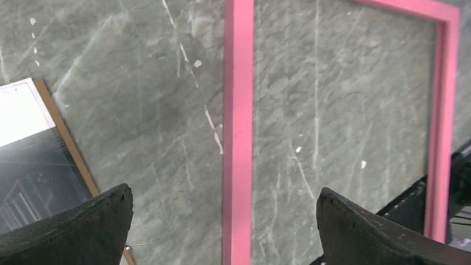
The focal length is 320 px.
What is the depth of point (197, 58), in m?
0.29
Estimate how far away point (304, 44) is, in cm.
33.9
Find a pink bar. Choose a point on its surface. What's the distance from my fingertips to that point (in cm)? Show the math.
Where the fingertips would meet: at (223, 191), depth ≈ 14.9 cm
Pink bar: at (243, 138), depth ≈ 29.0 cm
Forward = object depth - fingertip depth = 29.0 - 14.9 = 14.1 cm
Right of the fingertips ≈ 1.2 cm
Down from the fingertips ≈ -3.2 cm
Straight-line distance = sqrt(forward^2 + right^2 + down^2) = sqrt(14.1^2 + 1.2^2 + (-3.2)^2) = 14.5 cm
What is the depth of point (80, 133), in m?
0.25
